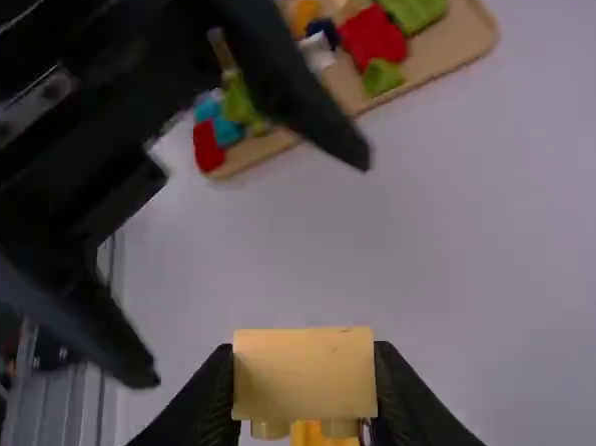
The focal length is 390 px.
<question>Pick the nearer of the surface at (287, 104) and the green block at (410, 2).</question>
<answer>surface at (287, 104)</answer>
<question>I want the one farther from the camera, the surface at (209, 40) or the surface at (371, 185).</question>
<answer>surface at (371, 185)</answer>
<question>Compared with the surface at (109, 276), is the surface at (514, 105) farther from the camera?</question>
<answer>No.</answer>
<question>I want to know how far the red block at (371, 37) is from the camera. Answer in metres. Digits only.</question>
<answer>0.445</answer>
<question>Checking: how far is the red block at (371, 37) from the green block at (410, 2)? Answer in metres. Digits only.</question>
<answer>0.062</answer>
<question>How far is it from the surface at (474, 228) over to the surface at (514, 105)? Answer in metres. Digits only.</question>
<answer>0.132</answer>
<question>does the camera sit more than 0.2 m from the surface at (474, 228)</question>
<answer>Yes.</answer>
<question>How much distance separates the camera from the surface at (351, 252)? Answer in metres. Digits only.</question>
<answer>0.381</answer>
